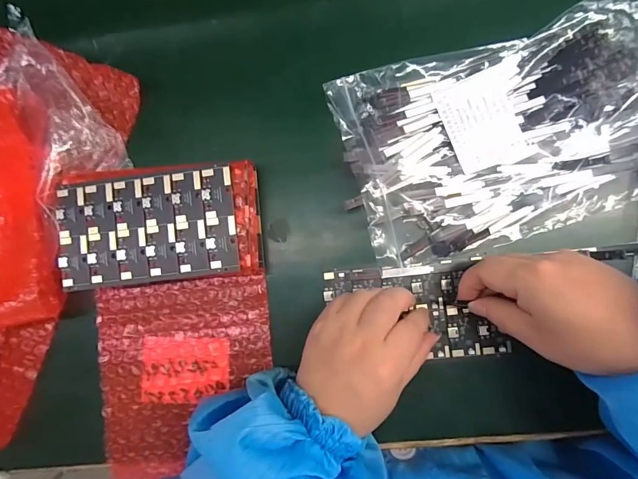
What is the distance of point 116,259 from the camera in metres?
0.271

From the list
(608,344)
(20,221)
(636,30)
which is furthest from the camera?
(20,221)

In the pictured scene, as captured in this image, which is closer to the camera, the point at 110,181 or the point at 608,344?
the point at 608,344

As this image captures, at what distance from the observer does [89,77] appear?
1.023 feet

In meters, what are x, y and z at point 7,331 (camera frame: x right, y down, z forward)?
(-0.257, 0.076, 0.308)

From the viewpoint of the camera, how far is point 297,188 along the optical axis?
30.3 centimetres

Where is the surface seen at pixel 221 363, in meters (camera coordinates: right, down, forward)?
(-0.076, 0.097, 0.288)

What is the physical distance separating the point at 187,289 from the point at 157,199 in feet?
0.247

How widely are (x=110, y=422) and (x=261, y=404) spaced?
15.8 cm

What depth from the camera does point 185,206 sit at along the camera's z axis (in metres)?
0.270

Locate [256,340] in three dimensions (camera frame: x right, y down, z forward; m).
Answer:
(-0.049, 0.079, 0.287)

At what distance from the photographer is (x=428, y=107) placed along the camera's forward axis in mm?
279

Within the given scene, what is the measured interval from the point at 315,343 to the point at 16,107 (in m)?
0.308

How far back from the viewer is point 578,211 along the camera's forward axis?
10.25 inches

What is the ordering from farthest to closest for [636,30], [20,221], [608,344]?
[20,221]
[636,30]
[608,344]

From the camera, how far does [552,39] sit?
0.863ft

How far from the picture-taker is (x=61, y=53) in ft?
1.004

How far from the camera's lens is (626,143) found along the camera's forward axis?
0.252m

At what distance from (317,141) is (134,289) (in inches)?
7.64

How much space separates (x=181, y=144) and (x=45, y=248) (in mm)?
135

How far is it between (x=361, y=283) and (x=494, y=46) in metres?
0.206

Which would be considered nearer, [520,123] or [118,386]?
[520,123]

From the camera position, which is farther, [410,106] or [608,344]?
[410,106]
